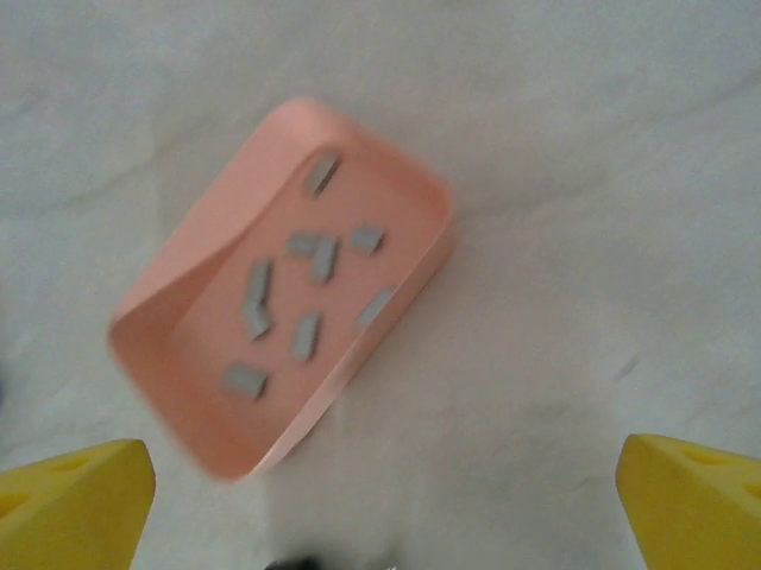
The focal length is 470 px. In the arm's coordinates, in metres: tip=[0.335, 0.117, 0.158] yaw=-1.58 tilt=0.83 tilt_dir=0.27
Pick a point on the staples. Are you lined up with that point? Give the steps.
Staples: pixel (322, 260)
Going straight down, the gripper lands at: (470, 451)
Gap right in the image ≈ -0.077 m
Gap up in the image ≈ 0.106 m
Image right, in the arm's axes = (cos(yaw), sin(yaw)) = (cos(-1.58), sin(-1.58)) = (-0.009, -1.000)
Image up, in the arm's axes = (-sin(yaw), cos(yaw)) = (1.000, -0.009)
Move = gap right × image right + gap up × image up = -0.077 × (-0.009, -1.000) + 0.106 × (1.000, -0.009) = (0.107, 0.076) m
New position = tip + move = (0.335, 0.117) + (0.107, 0.076) = (0.442, 0.193) m
Distance to move = √(0.107² + 0.076²) = 0.131 m
Lined up (within 0.02 m)? 0.131 ≥ 0.02, so no
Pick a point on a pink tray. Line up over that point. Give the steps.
Pink tray: pixel (227, 227)
Going straight down, the gripper lands at: (470, 451)
Gap right in the image ≈ -0.137 m
Gap up in the image ≈ 0.133 m
Image right, in the arm's axes = (cos(yaw), sin(yaw)) = (cos(-1.58), sin(-1.58)) = (-0.009, -1.000)
Image up, in the arm's axes = (-sin(yaw), cos(yaw)) = (1.000, -0.009)
Move = gap right × image right + gap up × image up = -0.137 × (-0.009, -1.000) + 0.133 × (1.000, -0.009) = (0.134, 0.136) m
New position = tip + move = (0.335, 0.117) + (0.134, 0.136) = (0.469, 0.253) m
Distance to move = √(0.134² + 0.136²) = 0.191 m
Already lined up (within 0.02 m)? 0.191 ≥ 0.02, so no
